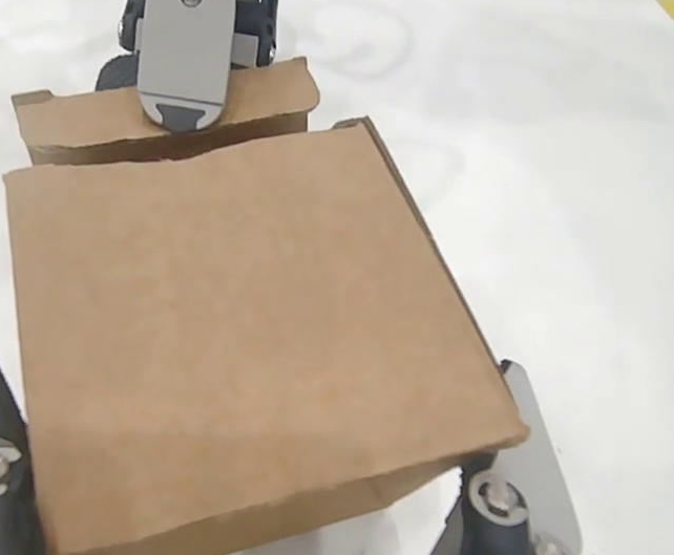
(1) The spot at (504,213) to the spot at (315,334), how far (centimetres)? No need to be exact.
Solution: Around 17 centimetres, point to point.
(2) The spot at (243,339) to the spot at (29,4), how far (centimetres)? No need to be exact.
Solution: Around 28 centimetres, point to point.
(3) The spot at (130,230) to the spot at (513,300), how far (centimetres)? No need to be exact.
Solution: Around 16 centimetres, point to point.
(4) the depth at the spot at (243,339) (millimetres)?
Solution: It's about 83 millimetres away.
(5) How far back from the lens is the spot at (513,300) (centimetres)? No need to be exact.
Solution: It's roughly 21 centimetres from the lens.
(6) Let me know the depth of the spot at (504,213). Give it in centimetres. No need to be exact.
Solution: I'd estimate 24 centimetres.
